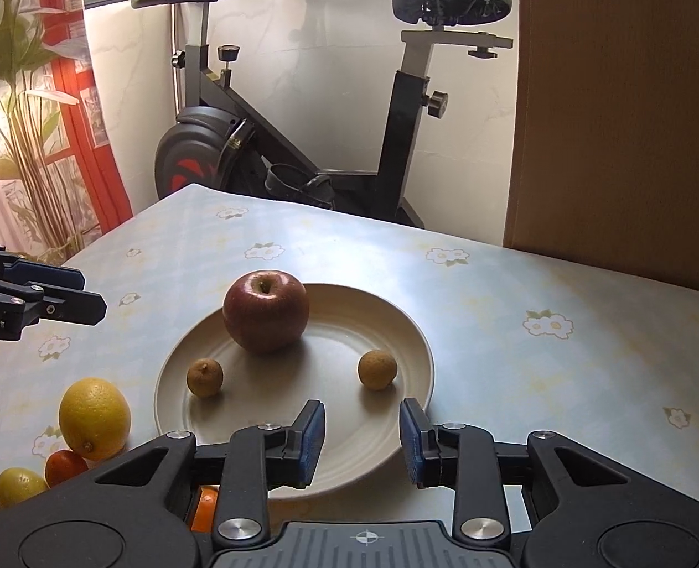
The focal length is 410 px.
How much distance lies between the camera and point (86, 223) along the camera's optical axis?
817mm

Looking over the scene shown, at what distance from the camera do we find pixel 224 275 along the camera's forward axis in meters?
0.434

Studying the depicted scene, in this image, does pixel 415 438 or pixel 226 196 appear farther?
pixel 226 196

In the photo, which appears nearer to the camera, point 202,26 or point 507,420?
point 507,420

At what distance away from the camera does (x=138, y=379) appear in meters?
0.315

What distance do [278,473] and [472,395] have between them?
215 millimetres

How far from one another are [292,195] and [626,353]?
2.009 ft

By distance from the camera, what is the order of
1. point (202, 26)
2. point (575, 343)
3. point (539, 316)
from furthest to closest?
1. point (202, 26)
2. point (539, 316)
3. point (575, 343)

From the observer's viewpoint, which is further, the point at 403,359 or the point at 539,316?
the point at 539,316

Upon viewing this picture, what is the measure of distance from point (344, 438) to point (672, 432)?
240mm

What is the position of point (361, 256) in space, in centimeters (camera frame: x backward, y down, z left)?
(-44.2, -3.0, -1.3)

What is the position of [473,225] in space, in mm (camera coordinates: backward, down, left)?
(-1144, -170, -355)

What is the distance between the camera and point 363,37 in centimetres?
97.9

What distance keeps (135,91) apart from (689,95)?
1432 mm

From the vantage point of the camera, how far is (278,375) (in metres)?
0.302

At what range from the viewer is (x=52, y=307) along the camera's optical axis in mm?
182

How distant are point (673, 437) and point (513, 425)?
0.421ft

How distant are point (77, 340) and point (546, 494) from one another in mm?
444

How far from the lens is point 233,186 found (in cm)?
105.7

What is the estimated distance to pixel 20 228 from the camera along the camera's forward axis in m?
0.666

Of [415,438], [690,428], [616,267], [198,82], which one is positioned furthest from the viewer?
[198,82]

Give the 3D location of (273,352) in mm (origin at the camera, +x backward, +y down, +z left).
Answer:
(-323, 54, 61)

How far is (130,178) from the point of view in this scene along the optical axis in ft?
3.977
